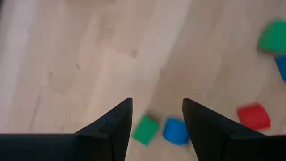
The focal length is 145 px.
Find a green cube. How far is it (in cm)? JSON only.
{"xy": [145, 129], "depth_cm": 21.1}
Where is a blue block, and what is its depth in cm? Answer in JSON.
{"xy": [175, 131], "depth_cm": 20.6}
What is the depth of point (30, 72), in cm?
25.0
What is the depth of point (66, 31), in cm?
23.6
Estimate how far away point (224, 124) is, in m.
0.066
